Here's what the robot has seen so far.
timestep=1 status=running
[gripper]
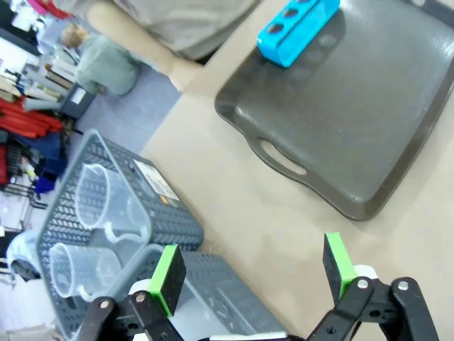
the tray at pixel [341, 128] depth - 0.317m
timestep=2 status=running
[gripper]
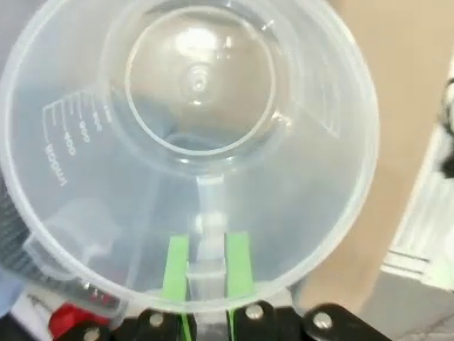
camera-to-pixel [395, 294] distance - 1.698m
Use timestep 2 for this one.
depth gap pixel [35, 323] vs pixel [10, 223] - 1.353m
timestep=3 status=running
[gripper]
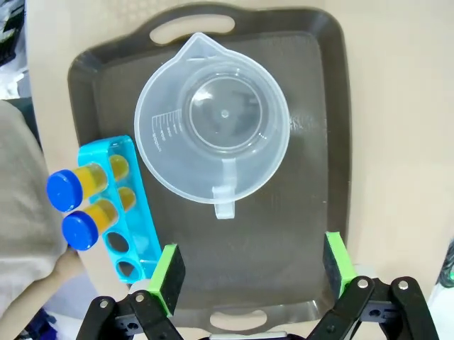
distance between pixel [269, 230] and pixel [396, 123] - 0.198m
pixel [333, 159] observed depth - 0.257m
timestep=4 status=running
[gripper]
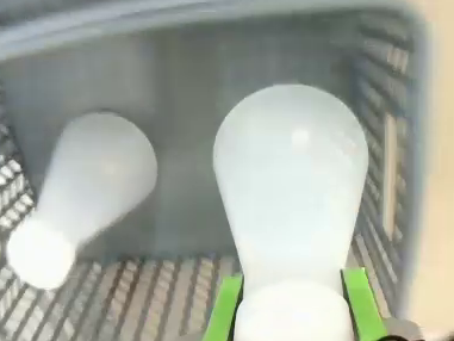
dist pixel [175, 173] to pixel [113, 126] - 0.065m
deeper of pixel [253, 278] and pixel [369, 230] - pixel [369, 230]
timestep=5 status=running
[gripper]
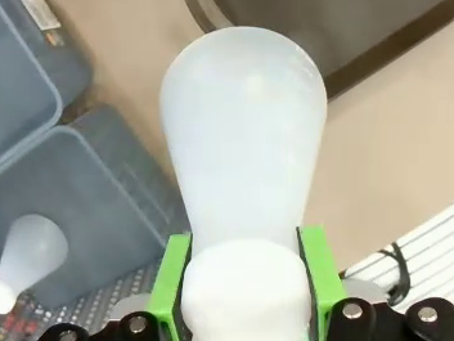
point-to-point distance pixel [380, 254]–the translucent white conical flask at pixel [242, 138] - 0.647m
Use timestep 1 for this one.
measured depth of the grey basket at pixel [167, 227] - 0.303m
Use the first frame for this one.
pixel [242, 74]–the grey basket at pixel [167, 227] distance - 0.256m
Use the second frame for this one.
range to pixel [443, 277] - 0.787m
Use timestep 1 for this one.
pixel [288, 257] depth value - 0.318m
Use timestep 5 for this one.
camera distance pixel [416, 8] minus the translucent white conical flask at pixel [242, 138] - 0.296m
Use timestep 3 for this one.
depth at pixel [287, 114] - 0.143m
